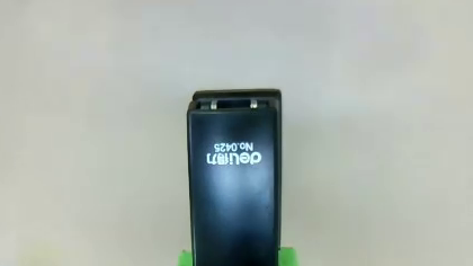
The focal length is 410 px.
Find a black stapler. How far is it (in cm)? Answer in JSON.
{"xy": [235, 195], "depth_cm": 12.2}
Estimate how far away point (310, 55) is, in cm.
30.2
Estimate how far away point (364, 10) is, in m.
0.292
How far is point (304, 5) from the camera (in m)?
0.295
